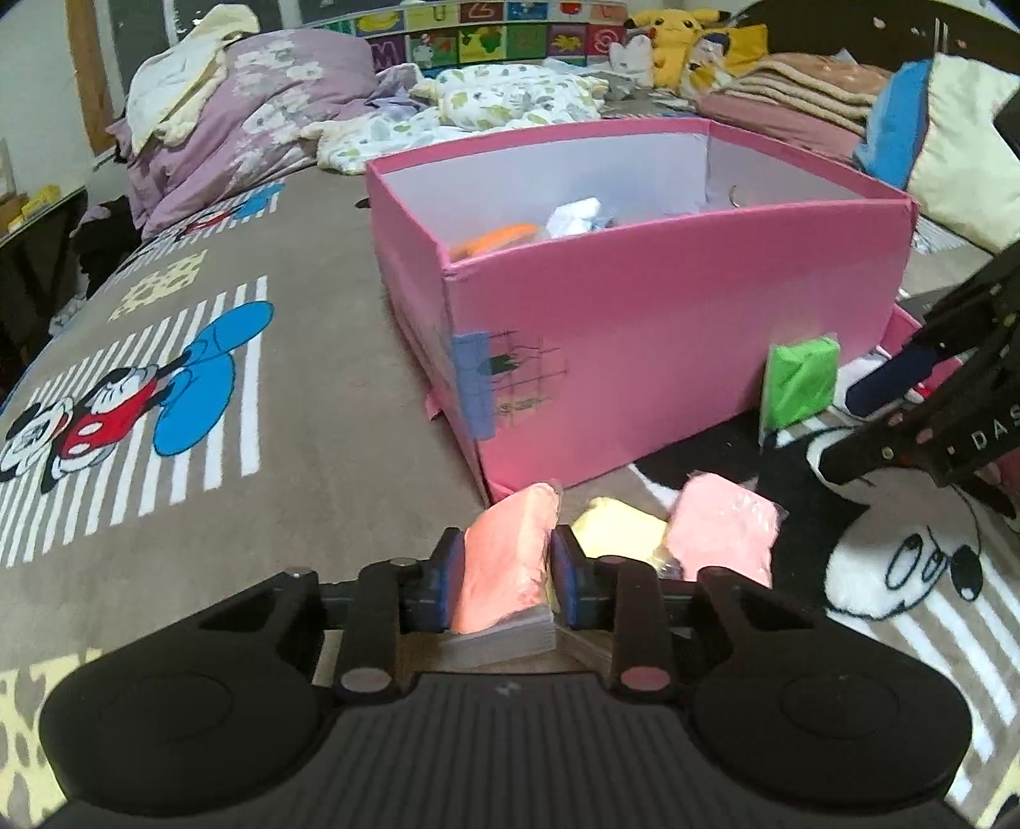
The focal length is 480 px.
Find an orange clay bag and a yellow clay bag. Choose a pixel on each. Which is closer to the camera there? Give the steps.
Orange clay bag: pixel (506, 562), depth ~ 14.2 cm
Yellow clay bag: pixel (621, 532), depth ~ 16.9 cm
Depths: 14.2 < 16.9
Closer to the camera: orange clay bag
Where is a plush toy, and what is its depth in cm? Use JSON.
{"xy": [670, 32], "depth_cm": 125.8}
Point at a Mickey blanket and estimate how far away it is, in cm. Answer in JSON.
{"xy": [190, 408], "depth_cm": 27.1}
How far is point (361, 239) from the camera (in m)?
0.45
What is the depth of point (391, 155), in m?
0.26
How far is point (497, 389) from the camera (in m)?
0.15
